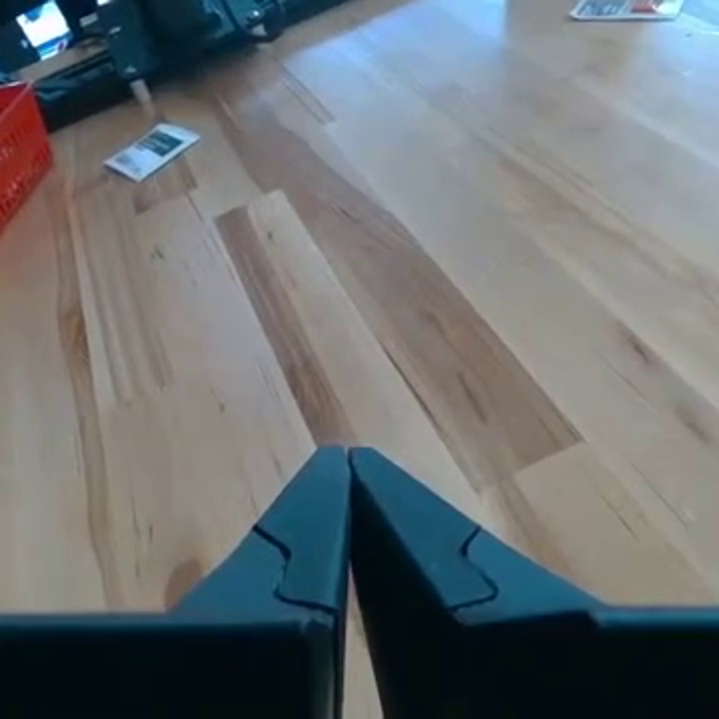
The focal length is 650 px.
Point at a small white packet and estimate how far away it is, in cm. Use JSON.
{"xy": [170, 138], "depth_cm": 46.9}
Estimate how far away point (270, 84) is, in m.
0.482
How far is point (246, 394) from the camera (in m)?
0.289
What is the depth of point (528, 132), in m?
0.355
